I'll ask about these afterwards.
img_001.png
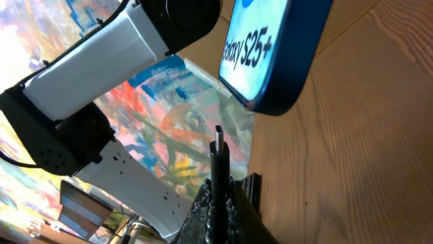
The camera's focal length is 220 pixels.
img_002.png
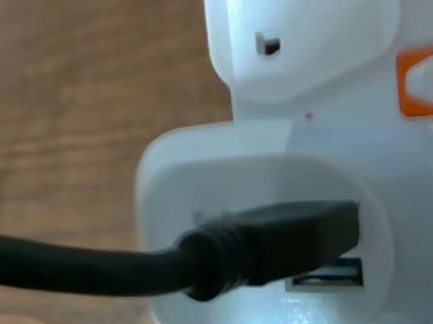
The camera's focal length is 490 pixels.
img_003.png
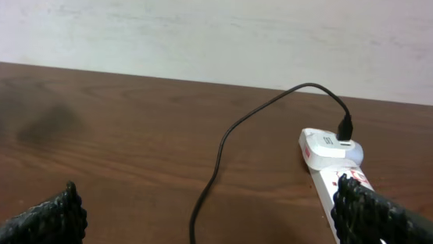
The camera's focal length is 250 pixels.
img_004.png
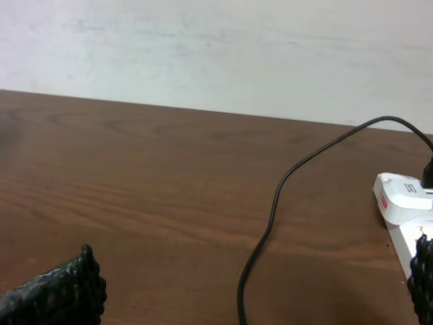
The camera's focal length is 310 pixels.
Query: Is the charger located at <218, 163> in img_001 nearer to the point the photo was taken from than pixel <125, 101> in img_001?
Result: yes
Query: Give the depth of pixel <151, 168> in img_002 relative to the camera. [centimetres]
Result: Around 10.6cm.
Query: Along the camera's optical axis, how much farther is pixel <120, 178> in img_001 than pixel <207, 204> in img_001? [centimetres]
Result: It's 25.7cm farther away.
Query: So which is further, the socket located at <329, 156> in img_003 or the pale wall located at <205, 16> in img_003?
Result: the pale wall
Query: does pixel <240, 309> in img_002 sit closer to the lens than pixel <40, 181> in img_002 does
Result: yes
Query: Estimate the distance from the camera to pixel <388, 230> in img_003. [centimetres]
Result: The camera is 7.1cm from pixel <388, 230> in img_003.
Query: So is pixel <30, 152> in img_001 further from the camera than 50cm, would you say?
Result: no
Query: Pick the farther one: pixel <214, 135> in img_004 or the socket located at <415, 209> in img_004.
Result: Pixel <214, 135> in img_004 is further away.
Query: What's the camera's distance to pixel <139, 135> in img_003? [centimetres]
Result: 41.0cm or so.
